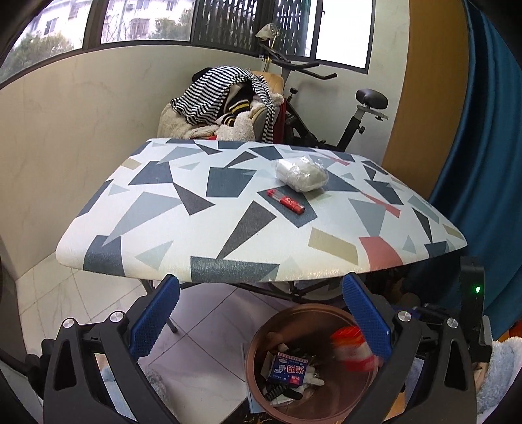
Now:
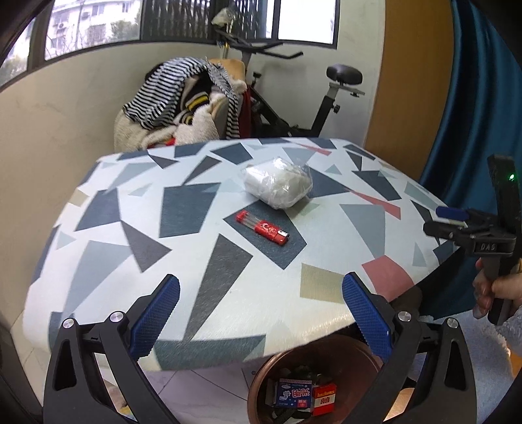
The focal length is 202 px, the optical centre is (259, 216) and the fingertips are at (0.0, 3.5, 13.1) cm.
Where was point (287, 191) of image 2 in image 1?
[307, 177]
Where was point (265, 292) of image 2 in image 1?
[283, 238]
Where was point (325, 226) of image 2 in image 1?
[333, 209]
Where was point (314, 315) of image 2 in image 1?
[317, 259]
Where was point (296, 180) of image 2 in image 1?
[315, 172]
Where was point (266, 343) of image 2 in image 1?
[278, 270]
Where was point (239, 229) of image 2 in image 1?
[268, 200]
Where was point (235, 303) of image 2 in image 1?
[259, 241]
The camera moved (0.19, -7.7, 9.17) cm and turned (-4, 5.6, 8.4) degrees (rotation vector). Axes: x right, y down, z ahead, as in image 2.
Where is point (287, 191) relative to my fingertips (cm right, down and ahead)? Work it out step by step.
Match in image 1: (307, 177)
Lens distortion: small
Without the rotation = (307, 177) rotated by (4, -5.6, -8.4) degrees = (280, 158)
Shift in y = 158 - 191 = -33 px
Pixels from centre = 158 - 216 = -58 px
Depth = (focal length × move down - pixels from centre × move ahead) / shift = (202 × (-7.7) - (-58) × 9.17) / (-33) = (-1555.4 - (-531.86)) / (-33) = -1023.54 / (-33) = 31.0 cm
Right of the camera = (x - centre x) × depth / focal length = (287 - 259) × 31.0 / 202 = 4.3 cm
Down from the camera = (y - centre y) × depth / focal length = (191 - 216) × 31.0 / 202 = -3.8 cm
Offset = (right, down, depth) - fingertips = (4.3, -3.8, 31.0) - (0.0, 3.5, 13.1) = (4.3, -7.3, 17.9) cm
Is that point where the fingertips would close? no
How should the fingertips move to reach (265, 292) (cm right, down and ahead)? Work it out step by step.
Match in image 1: (283, 238)
Lens distortion: small
Without the rotation = (283, 238) rotated by (4, -5.6, -8.4) degrees = (265, 221)
Shift in y = 221 - 292 = -71 px
Pixels from centre = 221 - 216 = 5 px
Depth = (focal length × move down - pixels from centre × move ahead) / shift = (202 × (-7.7) - 5 × 9.17) / (-71) = (-1555.4 - 45.85) / (-71) = -1601.25 / (-71) = 22.6 cm
Right of the camera ≈ 0.7 cm
Down from the camera ≈ 8.9 cm
Offset = (right, down, depth) - fingertips = (0.7, 8.9, 22.6) - (0.0, 3.5, 13.1) = (0.7, 5.4, 9.5) cm
Is that point where the fingertips would close? no
